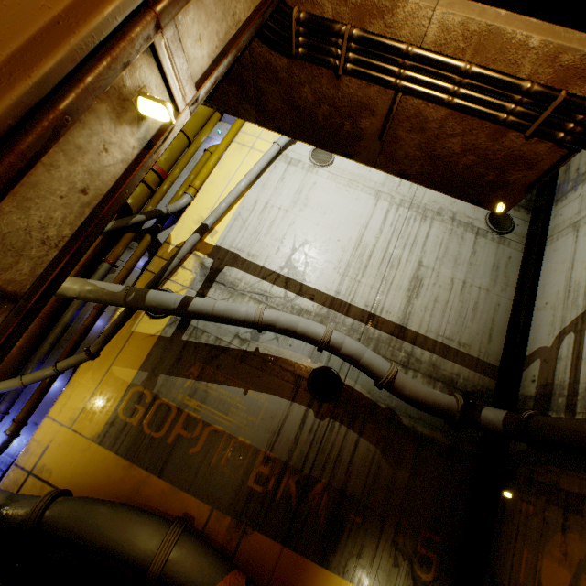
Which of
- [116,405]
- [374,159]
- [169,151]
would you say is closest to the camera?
[374,159]

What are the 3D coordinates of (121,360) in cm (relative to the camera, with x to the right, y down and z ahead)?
(-420, 165, 717)

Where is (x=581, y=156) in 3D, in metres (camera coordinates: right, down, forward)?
(7.87, -3.73, 7.98)

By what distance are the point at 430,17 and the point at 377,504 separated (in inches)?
313

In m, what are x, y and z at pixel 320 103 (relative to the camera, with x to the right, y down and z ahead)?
(0.36, -2.54, 3.94)

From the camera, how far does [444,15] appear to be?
2.65 m

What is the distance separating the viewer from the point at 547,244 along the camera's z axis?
25.8 feet

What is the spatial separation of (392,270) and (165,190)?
715 centimetres

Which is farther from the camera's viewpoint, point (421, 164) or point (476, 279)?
point (476, 279)

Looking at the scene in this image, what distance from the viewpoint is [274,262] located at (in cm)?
811

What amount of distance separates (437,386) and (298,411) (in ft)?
11.2

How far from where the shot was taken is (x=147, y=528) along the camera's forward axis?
202 inches

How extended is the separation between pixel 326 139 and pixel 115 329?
629cm

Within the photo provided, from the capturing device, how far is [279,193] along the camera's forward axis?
8.87 metres

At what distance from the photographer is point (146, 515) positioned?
5.36m

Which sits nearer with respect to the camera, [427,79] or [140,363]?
[427,79]

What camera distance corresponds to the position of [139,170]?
1771mm

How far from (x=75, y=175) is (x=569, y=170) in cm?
1149

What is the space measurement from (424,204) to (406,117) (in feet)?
19.2

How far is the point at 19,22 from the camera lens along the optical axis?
112cm

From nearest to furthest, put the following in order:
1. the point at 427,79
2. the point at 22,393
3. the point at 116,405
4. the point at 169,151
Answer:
the point at 427,79, the point at 116,405, the point at 22,393, the point at 169,151

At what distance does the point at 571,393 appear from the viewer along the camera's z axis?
5379 millimetres

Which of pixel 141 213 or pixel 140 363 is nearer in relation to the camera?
pixel 140 363
